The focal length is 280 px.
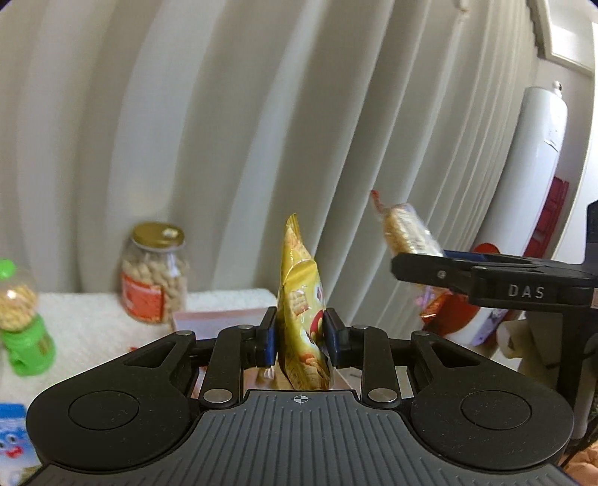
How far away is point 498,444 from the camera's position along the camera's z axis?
0.118ft

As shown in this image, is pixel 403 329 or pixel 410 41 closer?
pixel 410 41

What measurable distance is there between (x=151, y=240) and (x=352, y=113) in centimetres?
40.9

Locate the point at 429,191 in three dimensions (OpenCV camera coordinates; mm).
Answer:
(368, -160, 737)

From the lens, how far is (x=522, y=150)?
3.551 ft

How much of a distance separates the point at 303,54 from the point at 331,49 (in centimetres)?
5.3

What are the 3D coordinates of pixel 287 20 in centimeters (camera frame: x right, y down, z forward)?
(-2.2, -38.3, 35.9)

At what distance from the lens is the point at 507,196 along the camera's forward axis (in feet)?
3.956

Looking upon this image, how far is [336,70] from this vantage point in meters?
0.434

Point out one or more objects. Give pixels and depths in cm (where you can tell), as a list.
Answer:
- green candy dispenser [22,329]
- white fluffy cloth [82,318]: 34.6 cm
- gold biscuit packet [299,284]: 12.8 cm
- pink box [221,318]: 42.5 cm

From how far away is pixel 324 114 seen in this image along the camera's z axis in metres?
0.469

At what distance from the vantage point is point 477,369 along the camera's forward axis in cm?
6.3

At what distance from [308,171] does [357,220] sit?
155 mm

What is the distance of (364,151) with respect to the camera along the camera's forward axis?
52.7cm

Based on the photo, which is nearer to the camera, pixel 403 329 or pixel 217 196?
pixel 217 196

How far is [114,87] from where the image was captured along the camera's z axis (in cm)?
30.0

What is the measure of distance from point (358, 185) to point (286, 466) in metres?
0.550
